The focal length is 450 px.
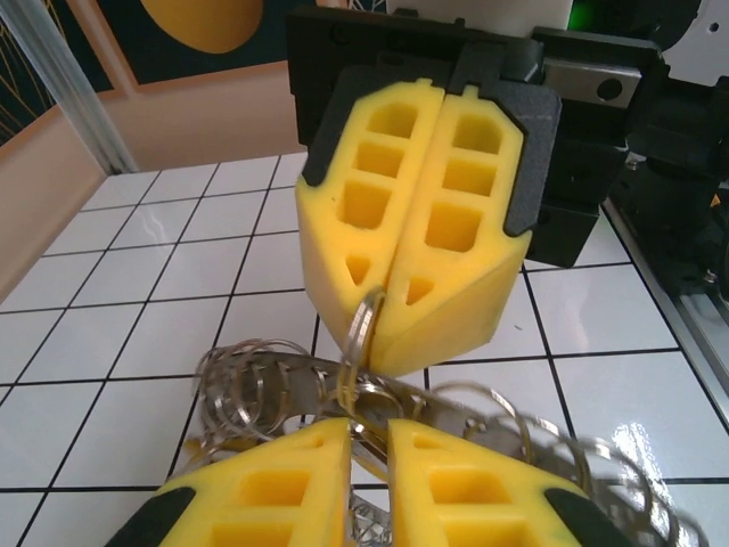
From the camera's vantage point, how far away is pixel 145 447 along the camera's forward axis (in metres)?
0.364

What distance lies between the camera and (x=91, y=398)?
408 mm

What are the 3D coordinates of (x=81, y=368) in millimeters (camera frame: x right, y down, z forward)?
(-275, 91, 437)

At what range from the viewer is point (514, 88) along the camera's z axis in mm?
104

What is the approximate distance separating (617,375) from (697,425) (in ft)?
0.186

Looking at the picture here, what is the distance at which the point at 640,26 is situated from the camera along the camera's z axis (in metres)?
0.187

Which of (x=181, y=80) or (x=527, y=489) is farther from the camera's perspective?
(x=181, y=80)

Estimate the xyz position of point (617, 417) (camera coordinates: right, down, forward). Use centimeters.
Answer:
(18.2, 10.1, 31.9)

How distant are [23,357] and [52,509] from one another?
193 millimetres

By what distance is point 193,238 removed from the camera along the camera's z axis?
1.854ft

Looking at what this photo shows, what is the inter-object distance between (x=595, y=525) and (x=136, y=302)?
1.704 feet

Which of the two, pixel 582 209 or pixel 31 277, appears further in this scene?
pixel 31 277

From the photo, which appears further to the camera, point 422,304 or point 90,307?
point 90,307

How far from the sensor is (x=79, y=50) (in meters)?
0.677

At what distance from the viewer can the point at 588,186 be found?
135 mm

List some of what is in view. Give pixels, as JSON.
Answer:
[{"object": "small ring", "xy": [362, 325]}]

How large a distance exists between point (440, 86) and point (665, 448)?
31.2cm

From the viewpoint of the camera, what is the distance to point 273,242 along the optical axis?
532mm
